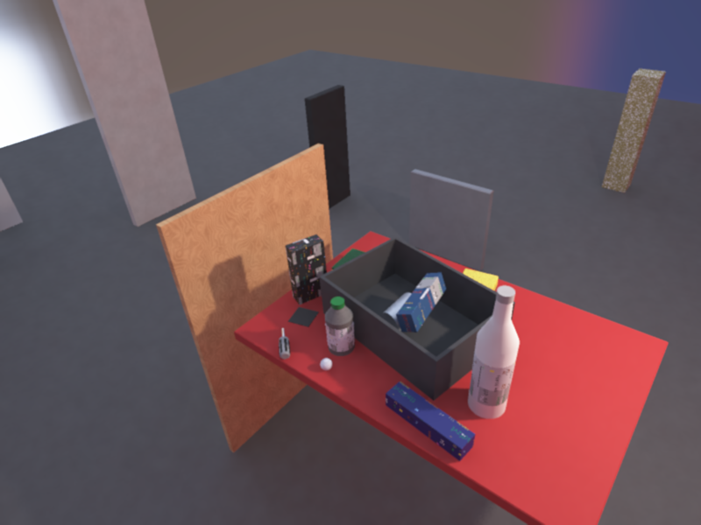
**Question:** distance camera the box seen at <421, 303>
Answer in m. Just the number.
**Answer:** 1.09

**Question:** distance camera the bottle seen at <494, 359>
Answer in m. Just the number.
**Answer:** 0.89

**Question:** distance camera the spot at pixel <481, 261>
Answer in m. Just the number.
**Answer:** 2.46

